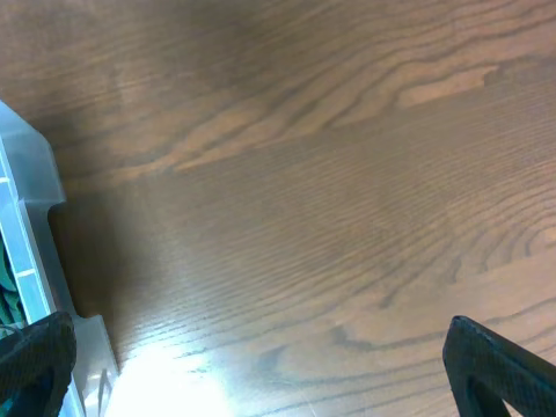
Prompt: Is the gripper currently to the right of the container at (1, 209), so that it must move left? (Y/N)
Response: Y

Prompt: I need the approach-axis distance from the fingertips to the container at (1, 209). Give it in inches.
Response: 4.2

